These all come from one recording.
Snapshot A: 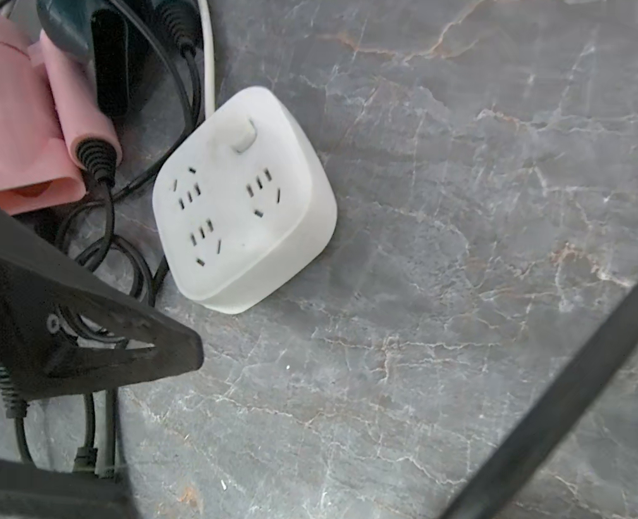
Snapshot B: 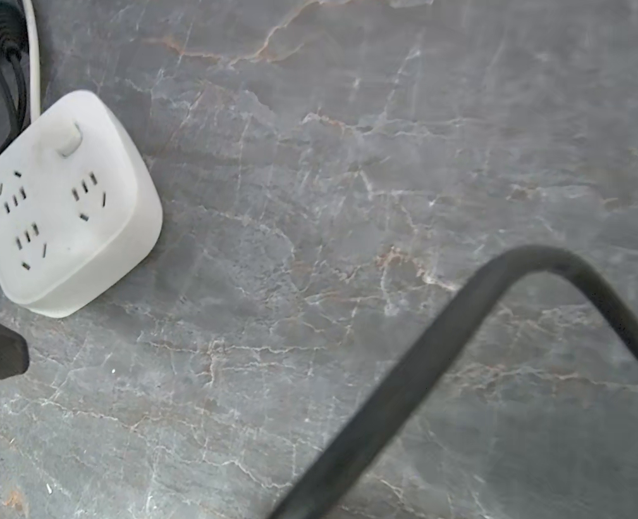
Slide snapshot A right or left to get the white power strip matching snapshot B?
left
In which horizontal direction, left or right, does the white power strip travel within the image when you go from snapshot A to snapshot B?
left
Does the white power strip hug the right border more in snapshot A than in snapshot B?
yes
